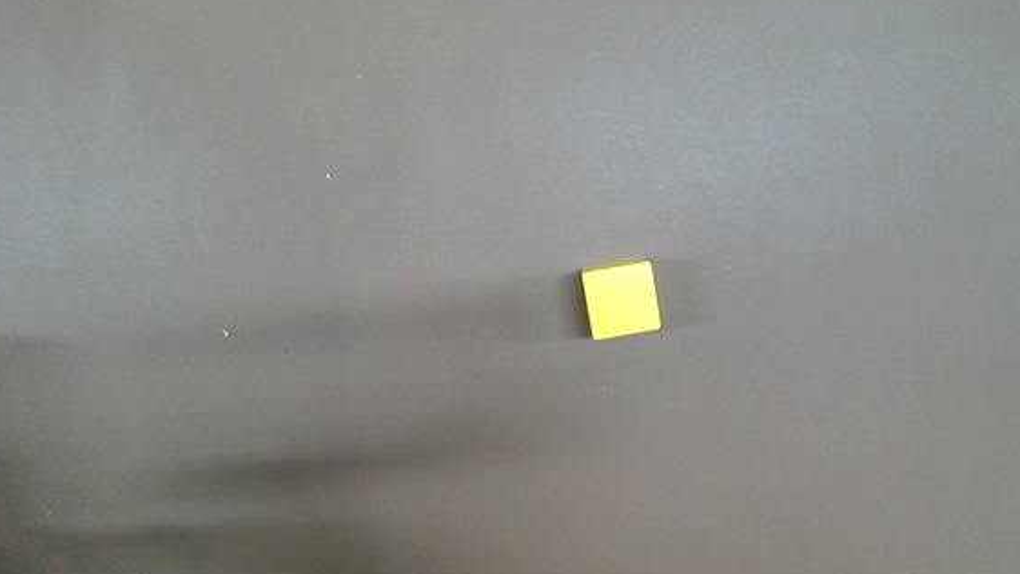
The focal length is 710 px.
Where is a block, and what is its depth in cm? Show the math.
Location: (619, 291)
Endpoints: (586, 305), (656, 294)
Size in the image = sqrt((656 - 586)**2 + (305 - 294)**2) = 71 px
True size ~ 5.2 cm
Distance from the camera = focal length * true size / size in the image = 710 * 5.2 / 71 = 52.0 cm
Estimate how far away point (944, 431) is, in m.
0.561
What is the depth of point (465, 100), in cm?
51.8
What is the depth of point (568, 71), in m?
0.512
